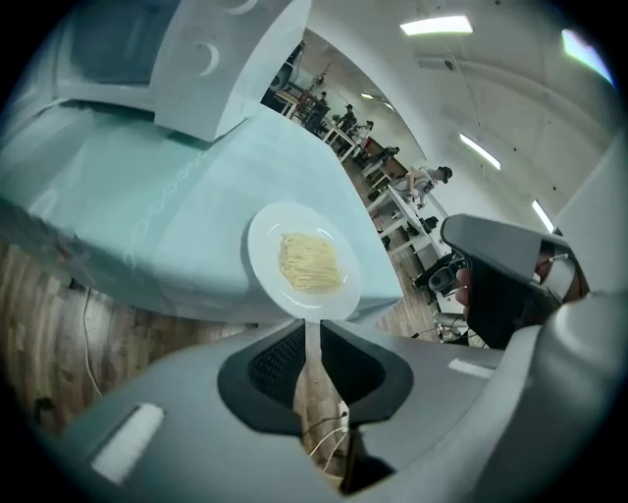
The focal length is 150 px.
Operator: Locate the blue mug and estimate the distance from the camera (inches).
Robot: No blue mug visible
